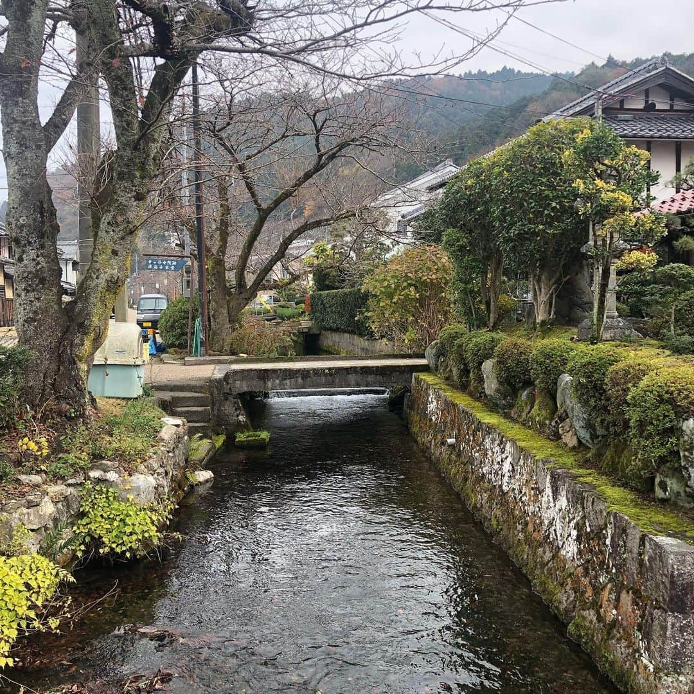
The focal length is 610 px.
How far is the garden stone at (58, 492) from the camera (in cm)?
617.6
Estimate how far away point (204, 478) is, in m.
9.945
